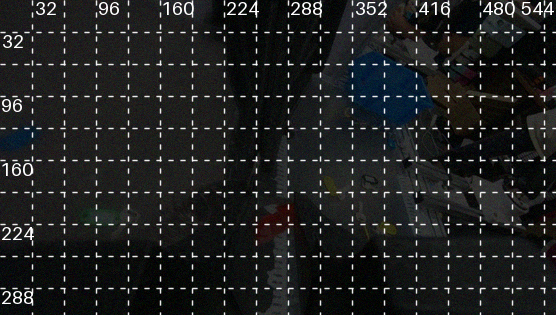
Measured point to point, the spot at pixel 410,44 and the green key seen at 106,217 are 1428 millimeters apart.
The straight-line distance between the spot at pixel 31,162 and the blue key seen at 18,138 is 40 millimeters.
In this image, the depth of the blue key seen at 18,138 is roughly 391 millimeters.
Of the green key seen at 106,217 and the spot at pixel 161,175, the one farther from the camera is the spot at pixel 161,175.
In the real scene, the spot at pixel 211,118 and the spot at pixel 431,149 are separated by 2818 millimeters, point to point.
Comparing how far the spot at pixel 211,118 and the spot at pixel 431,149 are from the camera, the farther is the spot at pixel 431,149.
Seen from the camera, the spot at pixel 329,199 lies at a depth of 601 millimeters.
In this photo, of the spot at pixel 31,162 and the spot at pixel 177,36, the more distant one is the spot at pixel 177,36.
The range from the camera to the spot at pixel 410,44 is 1334 millimeters.
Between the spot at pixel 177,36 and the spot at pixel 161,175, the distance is 391 millimeters.
